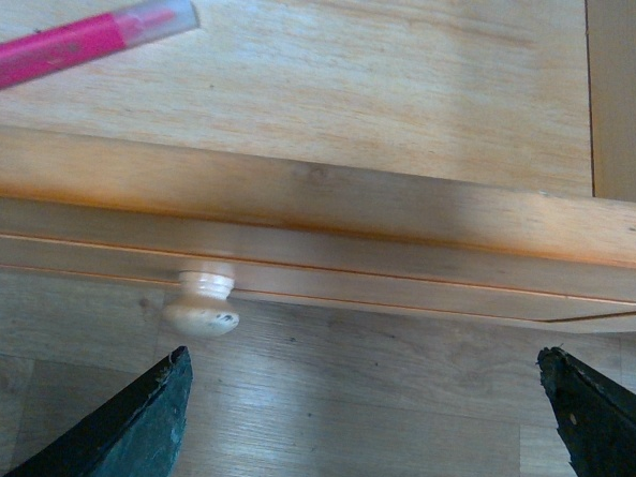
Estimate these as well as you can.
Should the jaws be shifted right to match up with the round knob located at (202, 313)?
no

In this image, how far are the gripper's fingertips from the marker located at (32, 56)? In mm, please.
190mm

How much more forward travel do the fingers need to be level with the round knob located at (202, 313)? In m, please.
0.032m

